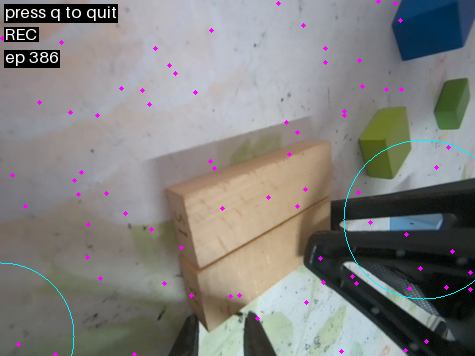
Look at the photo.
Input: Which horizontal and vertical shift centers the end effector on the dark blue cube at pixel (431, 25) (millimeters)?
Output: 124 mm right, 110 mm up
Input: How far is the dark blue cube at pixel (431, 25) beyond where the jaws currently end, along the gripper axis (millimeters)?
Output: 100 mm
